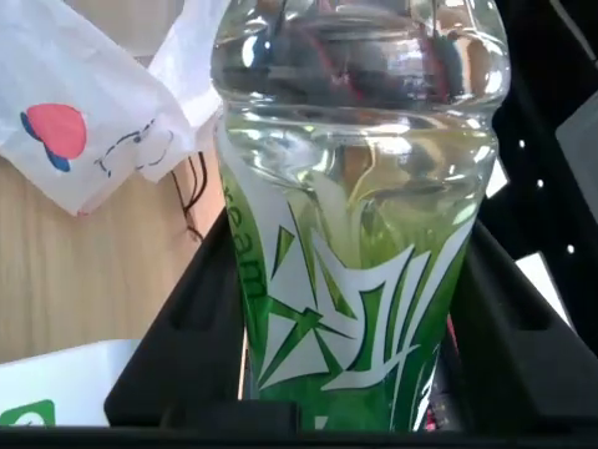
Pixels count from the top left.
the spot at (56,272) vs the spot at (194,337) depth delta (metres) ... 0.15
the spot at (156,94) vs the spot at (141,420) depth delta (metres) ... 0.18
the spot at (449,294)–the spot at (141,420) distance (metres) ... 0.07
